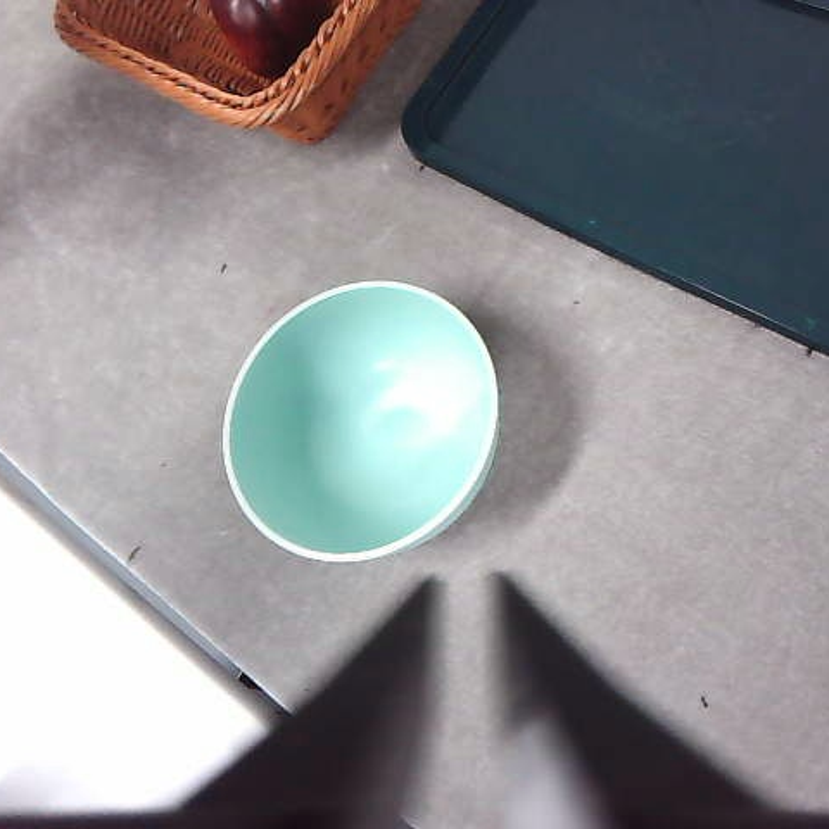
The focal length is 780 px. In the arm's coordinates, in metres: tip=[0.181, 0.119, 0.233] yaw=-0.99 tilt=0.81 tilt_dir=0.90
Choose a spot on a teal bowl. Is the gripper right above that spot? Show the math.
Teal bowl: at (360, 420)
Where the gripper would land: (623, 683)
Error right in the picture: about -0.115 m
Error up in the picture: about 0.118 m
Picture right, in the arm's axes = (cos(yaw), sin(yaw)) = (cos(-0.99), sin(-0.99)) = (0.549, -0.836)
Picture up, in the arm's axes = (-sin(yaw), cos(yaw)) = (0.836, 0.549)
Move = error right * picture right + error up * picture up = -0.115 * (0.549, -0.836) + 0.118 * (0.836, 0.549) = (0.036, 0.161) m
Target = tip + move = (0.181, 0.119) + (0.036, 0.161) = (0.217, 0.280) m
Length of the move = sqrt(0.036^2 + 0.161^2) = 0.165 m
Lined up (within 0.02 m)? 0.165 >= 0.02, so no
